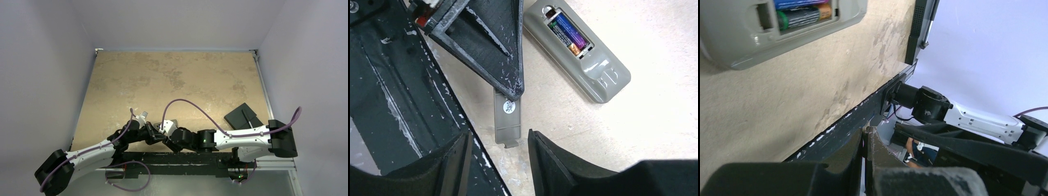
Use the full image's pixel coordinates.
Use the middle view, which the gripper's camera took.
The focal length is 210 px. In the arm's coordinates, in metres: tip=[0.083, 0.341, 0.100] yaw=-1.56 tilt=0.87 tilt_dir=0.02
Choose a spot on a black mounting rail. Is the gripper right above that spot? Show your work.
Black mounting rail: pixel (392, 101)
Spot straight below the gripper: (500, 128)
Gap right in the picture: about -0.122 m
Gap up in the picture: about 0.022 m
Picture right, in the arm's axes = (cos(yaw), sin(yaw)) = (cos(-1.56), sin(-1.56)) = (0.011, -1.000)
Picture up, in the arm's axes = (-sin(yaw), cos(yaw)) = (1.000, 0.011)
Move = gap right * picture right + gap up * picture up = -0.122 * (0.011, -1.000) + 0.022 * (1.000, 0.011) = (0.021, 0.122) m
Goal = tip + move = (0.083, 0.341) + (0.021, 0.122) = (0.104, 0.463) m
Length of the move = sqrt(0.021^2 + 0.122^2) = 0.124 m
Lined up (within 0.02 m)? 0.124 >= 0.02, so no
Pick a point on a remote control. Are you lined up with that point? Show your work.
Remote control: pixel (602, 75)
Spot straight below the gripper: (500, 128)
Gap right in the picture: about 0.106 m
Gap up in the picture: about 0.050 m
Picture right, in the arm's axes = (cos(yaw), sin(yaw)) = (cos(-1.56), sin(-1.56)) = (0.011, -1.000)
Picture up, in the arm's axes = (-sin(yaw), cos(yaw)) = (1.000, 0.011)
Move = gap right * picture right + gap up * picture up = 0.106 * (0.011, -1.000) + 0.050 * (1.000, 0.011) = (0.051, -0.105) m
Goal = tip + move = (0.083, 0.341) + (0.051, -0.105) = (0.134, 0.236) m
Length of the move = sqrt(0.051^2 + (-0.105)^2) = 0.117 m
Lined up (within 0.02 m)? 0.117 >= 0.02, so no
